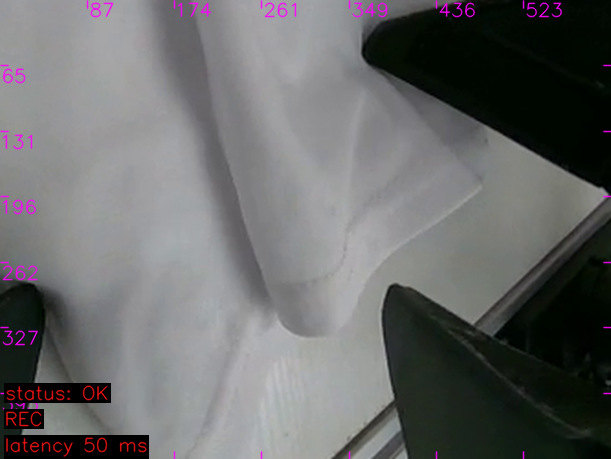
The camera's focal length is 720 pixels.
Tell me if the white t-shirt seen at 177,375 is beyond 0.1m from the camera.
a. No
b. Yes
b.

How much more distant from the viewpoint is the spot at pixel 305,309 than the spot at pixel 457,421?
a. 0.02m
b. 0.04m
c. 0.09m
c.

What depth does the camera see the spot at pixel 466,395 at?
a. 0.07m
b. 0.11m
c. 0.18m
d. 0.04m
b.

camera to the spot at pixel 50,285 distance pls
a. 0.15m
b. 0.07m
a.

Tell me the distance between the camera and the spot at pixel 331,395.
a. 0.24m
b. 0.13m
a.

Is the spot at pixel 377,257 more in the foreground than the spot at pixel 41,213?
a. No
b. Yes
a.

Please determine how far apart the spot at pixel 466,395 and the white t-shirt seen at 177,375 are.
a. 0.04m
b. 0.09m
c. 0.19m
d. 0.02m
b.

